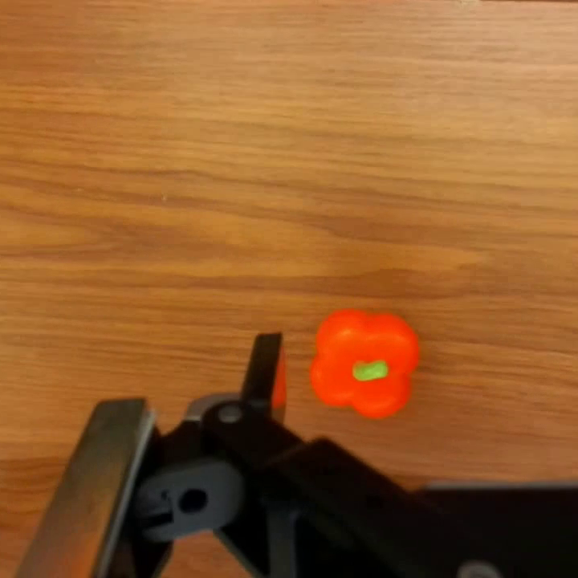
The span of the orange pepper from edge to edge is 5 cm.
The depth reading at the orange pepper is 27 cm.
